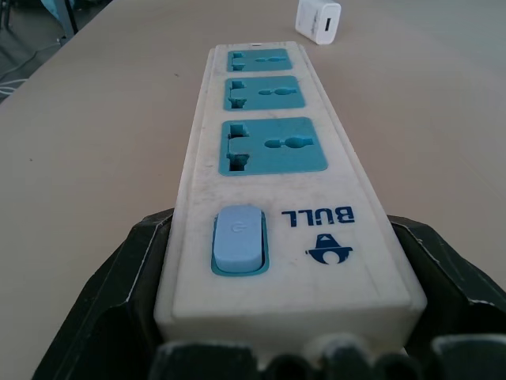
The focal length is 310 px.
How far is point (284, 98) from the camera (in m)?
0.128
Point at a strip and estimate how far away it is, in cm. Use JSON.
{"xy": [273, 198], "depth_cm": 8.3}
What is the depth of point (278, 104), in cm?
12.5
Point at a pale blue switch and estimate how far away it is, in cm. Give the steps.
Position in the image: (237, 239)
Edges: (238, 205), (238, 275)
Apparent span = 275 - 205 = 70 px
Real span ≈ 1.7 cm
Distance = focal length * real span / apparent span = 310 * 1.7 / 70 = 7.5 cm
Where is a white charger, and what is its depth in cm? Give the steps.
Position in the image: (319, 21)
Edges: (295, 18), (338, 24)
Apparent span = sqrt((338 - 295)^2 + (24 - 18)^2) = 43 px
Real span ≈ 4.0 cm
Distance = focal length * real span / apparent span = 310 * 4.0 / 43 = 28.8 cm
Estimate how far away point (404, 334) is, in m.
0.066
